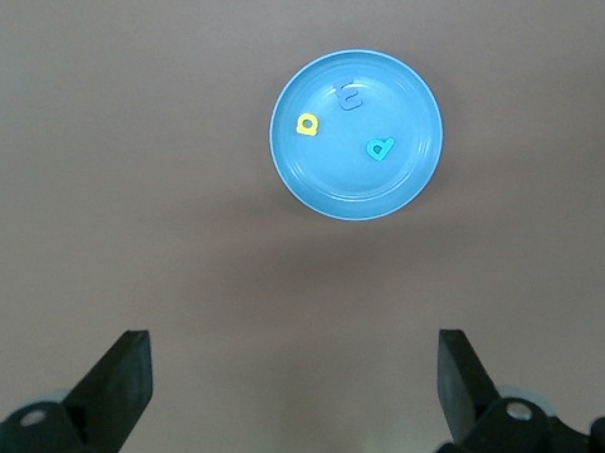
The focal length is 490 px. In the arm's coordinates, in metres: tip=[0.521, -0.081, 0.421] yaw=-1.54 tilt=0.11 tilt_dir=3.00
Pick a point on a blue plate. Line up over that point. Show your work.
Blue plate: at (355, 125)
Going straight down, the gripper lands at: (325, 138)
Offset right in the image ≈ 0.035 m
Offset up in the image ≈ 0.015 m
Image right, in the arm's axes = (cos(yaw), sin(yaw)) = (cos(-1.54), sin(-1.54)) = (0.031, -1.000)
Image up, in the arm's axes = (-sin(yaw), cos(yaw)) = (1.000, 0.031)
Move = offset right × image right + offset up × image up = 0.035 × (0.031, -1.000) + 0.015 × (1.000, 0.031) = (0.016, -0.035) m
Goal = tip + move = (0.521, -0.081) + (0.016, -0.035) = (0.537, -0.116) m
Length of the move = √(0.016² + (-0.035)²) = 0.038 m
Lined up to begin with (within 0.02 m)? 0.038 ≥ 0.02, so no
